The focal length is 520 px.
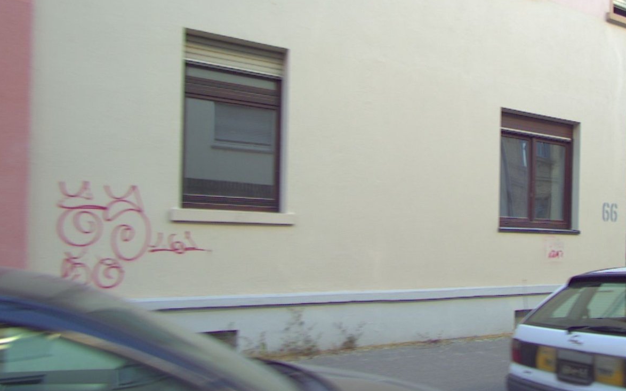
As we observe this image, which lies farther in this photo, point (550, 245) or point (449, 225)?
point (550, 245)

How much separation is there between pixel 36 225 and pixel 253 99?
2.42 meters

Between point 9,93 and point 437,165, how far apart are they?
181 inches

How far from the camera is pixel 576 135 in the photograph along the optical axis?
7.89m

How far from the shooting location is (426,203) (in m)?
6.68

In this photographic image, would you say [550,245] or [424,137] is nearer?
[424,137]

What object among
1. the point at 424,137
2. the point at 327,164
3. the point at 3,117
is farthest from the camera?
the point at 424,137

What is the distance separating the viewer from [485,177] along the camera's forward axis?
7069 millimetres

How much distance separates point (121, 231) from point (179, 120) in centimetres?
124

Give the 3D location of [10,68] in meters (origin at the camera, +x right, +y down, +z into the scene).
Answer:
(-2.56, -1.03, 5.01)

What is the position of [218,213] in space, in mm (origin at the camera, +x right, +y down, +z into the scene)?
(-968, 192, 5670)

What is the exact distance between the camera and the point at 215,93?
5.88 m

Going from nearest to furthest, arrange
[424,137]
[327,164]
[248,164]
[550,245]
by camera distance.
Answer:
[327,164], [424,137], [550,245], [248,164]

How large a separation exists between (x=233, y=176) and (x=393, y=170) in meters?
4.79

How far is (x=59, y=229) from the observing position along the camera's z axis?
17.0 feet

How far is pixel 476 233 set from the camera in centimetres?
693

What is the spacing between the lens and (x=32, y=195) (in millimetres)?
5082

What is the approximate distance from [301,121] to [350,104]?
2.26 ft

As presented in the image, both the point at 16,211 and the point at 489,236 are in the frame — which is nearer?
the point at 16,211

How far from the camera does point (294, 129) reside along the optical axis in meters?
6.05

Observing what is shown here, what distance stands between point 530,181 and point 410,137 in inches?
95.4

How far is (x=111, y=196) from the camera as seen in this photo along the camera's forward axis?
5340 millimetres

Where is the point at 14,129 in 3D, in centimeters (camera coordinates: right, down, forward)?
(-254, -53, 498)
